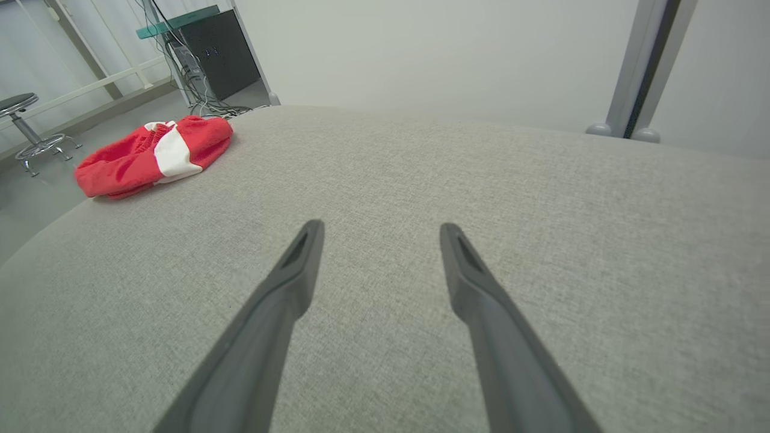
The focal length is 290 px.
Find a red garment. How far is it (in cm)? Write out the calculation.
Pixel: (169, 149)
Opposite edges: (77, 180), (231, 128)
Span in the image = √((231 − 77)² + (180 − 128)²) = 163 px
Real span ≈ 21.0 cm
Depth = focal length × real span / span in the image = 290 × 21.0 / 163 = 37.4 cm
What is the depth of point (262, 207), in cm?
27.0
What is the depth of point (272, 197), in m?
0.28
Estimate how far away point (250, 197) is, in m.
0.29
